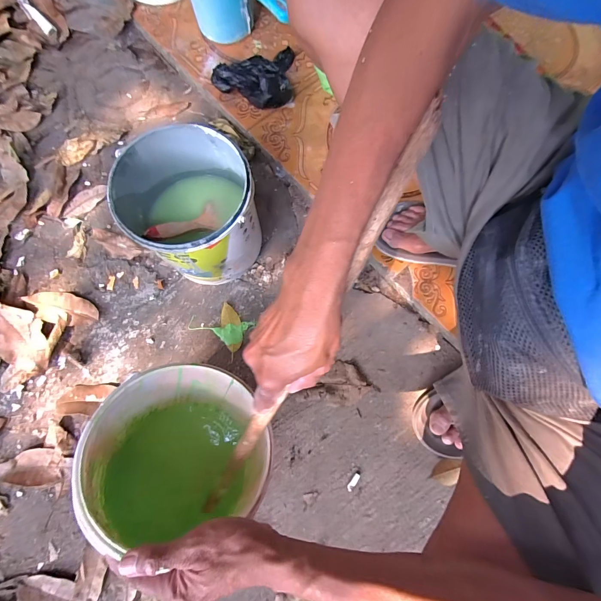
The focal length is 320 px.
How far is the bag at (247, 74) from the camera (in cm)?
62.1
